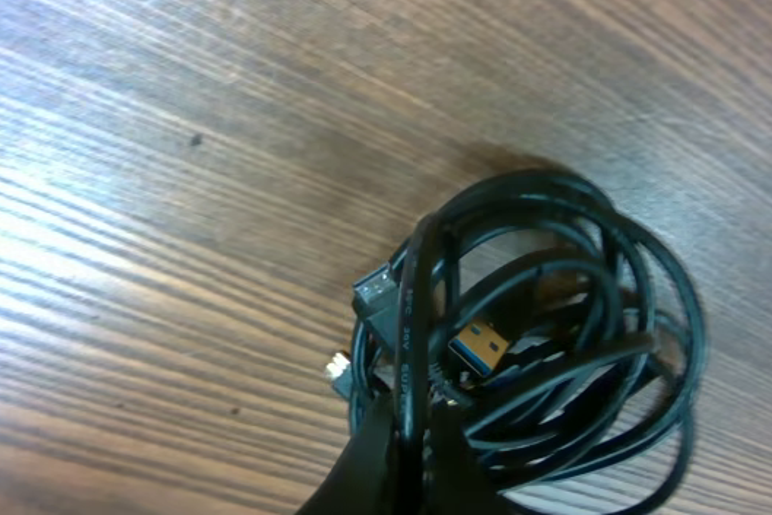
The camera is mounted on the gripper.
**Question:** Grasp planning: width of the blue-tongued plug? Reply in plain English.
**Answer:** Somewhere near 1.7 cm.

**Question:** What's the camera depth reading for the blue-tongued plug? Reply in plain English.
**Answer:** 16.1 cm or so.

